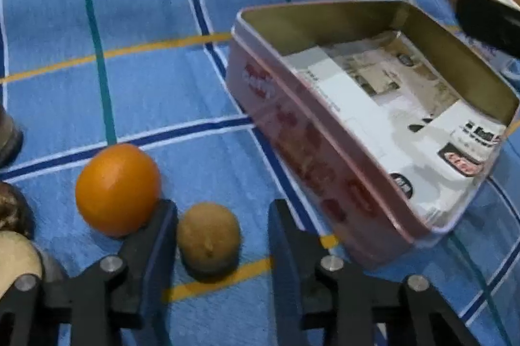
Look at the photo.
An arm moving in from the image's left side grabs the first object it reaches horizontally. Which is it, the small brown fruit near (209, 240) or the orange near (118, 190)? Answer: the orange
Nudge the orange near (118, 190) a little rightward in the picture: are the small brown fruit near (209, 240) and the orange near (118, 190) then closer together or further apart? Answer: closer together
